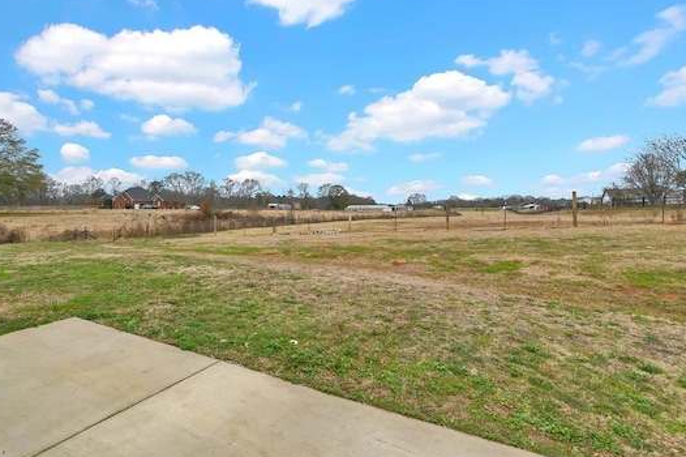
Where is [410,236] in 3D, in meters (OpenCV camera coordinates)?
(2.83, 0.36, 16.50)

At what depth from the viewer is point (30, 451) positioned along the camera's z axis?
2.17 meters

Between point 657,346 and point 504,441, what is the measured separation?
8.86 ft

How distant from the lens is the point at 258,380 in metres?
3.04

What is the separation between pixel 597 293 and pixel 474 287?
189 cm

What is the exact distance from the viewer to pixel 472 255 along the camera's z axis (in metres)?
10.4

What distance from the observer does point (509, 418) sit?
2.60 m

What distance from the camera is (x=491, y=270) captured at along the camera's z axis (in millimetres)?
8312

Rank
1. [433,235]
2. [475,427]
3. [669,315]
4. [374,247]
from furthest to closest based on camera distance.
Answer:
[433,235], [374,247], [669,315], [475,427]

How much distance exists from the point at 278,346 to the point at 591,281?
6.28 metres

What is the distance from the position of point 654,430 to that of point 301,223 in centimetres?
3321

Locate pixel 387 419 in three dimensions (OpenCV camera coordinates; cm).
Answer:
(28, 123, 253)

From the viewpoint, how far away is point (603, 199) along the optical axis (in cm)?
6607

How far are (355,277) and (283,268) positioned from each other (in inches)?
73.2

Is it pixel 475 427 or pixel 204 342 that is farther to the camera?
pixel 204 342

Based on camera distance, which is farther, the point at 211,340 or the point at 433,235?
the point at 433,235

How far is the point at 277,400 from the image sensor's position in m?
2.75

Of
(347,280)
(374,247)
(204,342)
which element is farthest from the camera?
(374,247)

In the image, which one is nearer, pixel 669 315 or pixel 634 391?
pixel 634 391

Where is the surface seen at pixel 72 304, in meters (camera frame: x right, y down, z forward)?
(-3.91, 1.10, 5.31)

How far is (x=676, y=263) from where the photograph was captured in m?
8.57

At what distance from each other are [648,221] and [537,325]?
22455 mm

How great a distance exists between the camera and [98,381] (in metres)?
3.02
